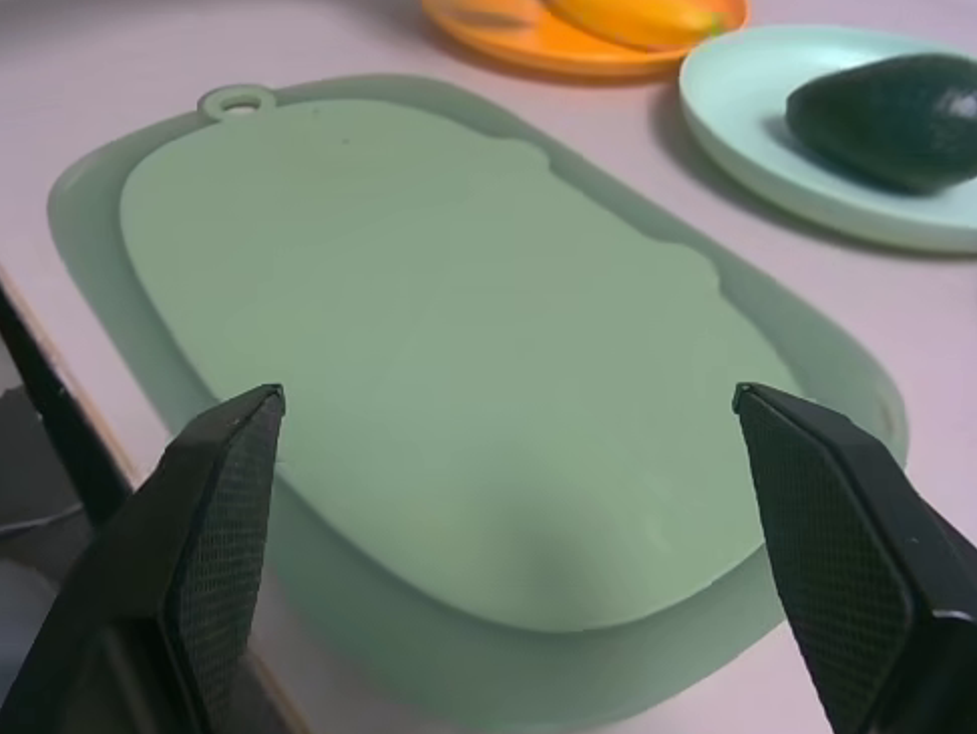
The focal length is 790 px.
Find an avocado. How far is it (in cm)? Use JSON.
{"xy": [917, 123], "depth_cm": 32.0}
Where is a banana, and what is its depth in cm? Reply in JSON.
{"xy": [622, 9], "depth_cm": 43.5}
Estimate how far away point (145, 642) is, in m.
0.08
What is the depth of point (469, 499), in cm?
22.5
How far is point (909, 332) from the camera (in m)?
0.28
